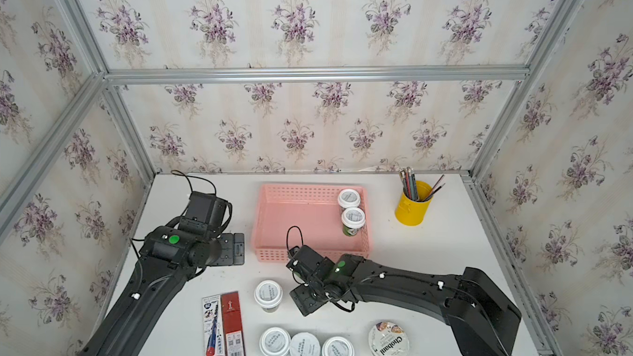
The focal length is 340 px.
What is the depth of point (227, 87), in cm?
102.5
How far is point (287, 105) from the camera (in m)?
1.076
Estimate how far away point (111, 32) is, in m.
0.883
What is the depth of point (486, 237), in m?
1.067
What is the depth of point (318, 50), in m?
0.944
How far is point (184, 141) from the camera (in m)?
1.163
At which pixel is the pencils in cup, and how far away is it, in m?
(409, 181), 1.010 m
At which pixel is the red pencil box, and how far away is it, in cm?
(234, 340), 84.3 cm
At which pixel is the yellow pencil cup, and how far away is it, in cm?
(407, 212), 103.0 cm
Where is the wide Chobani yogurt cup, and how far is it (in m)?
(389, 342), 0.808 m
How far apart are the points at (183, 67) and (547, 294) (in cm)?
120.0
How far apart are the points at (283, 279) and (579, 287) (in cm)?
74.5
